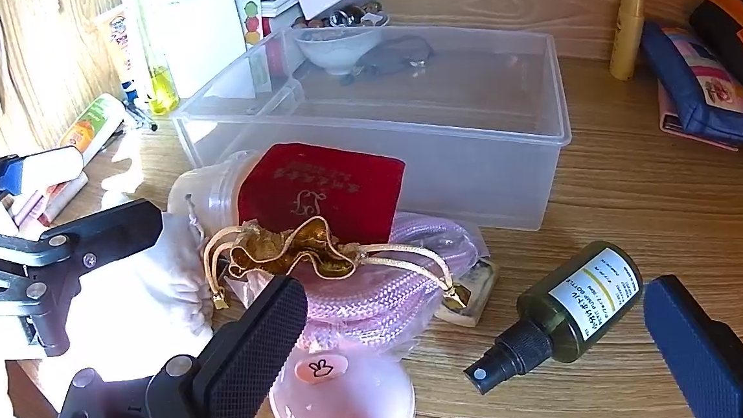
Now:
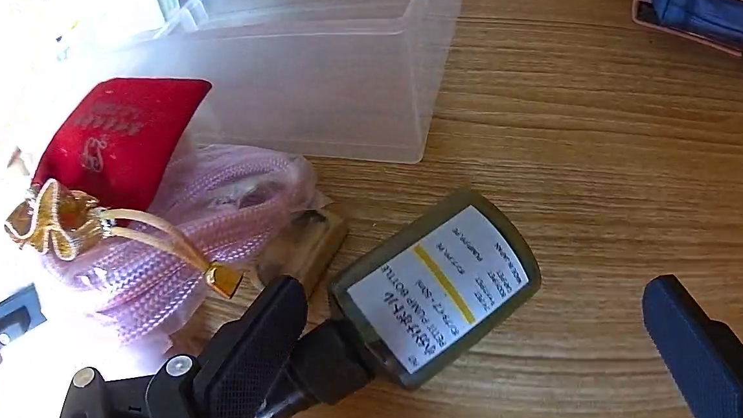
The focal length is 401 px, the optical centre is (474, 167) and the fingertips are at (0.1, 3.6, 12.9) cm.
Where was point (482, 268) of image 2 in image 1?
[618, 279]
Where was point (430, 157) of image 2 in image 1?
[546, 227]
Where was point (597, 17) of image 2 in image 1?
[636, 127]
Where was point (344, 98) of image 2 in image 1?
[487, 184]
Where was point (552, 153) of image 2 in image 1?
[623, 224]
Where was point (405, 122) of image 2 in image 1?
[540, 201]
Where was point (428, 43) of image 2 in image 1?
[553, 150]
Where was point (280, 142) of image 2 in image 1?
[428, 212]
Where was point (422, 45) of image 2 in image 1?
[553, 151]
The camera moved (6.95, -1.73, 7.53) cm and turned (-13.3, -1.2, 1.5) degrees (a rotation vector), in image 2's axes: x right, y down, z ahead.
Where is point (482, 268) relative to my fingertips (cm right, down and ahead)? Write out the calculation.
In image 1: (618, 279)
Lens distortion: too large to triangulate
Depth by eye ≈ 10.1 cm
Right of the camera = (x - centre x) * depth / focal length = (482 - 474) * 10.1 / 401 = 0.2 cm
Down from the camera = (y - centre y) * depth / focal length = (268 - 167) * 10.1 / 401 = 2.5 cm
Offset = (right, down, depth) - fingertips = (0.2, 2.5, 10.1) - (0.1, 3.6, 12.9) = (0.1, -1.1, -2.8) cm
If I closed now, would that point be between the fingertips? maybe
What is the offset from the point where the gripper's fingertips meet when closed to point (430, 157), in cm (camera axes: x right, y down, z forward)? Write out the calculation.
In image 1: (546, 227)
Lens distortion: small
Corrected for the turn = (546, 227) rotated by (13.3, 1.2, -1.5) degrees = (555, 131)
Parallax in x = 555 - 430 = 125 px
Pixels from centre = 555 - 474 = 81 px
Depth = (focal length * move right - pixels from centre * move ahead) / parallax = (401 * 6.95 - 81 * 7.53) / 125 = (2786.95 - 609.93) / 125 = 2177.02 / 125 = 17.4 cm
Right of the camera = (x - centre x) * depth / focal length = (430 - 474) * 17.4 / 401 = -1.9 cm
Down from the camera = (y - centre y) * depth / focal length = (157 - 167) * 17.4 / 401 = -0.4 cm
Offset = (right, down, depth) - fingertips = (-1.9, -0.4, 17.4) - (0.1, 3.6, 12.9) = (-2.0, -4.0, 4.5) cm
If I closed now, would that point be between the fingertips? no
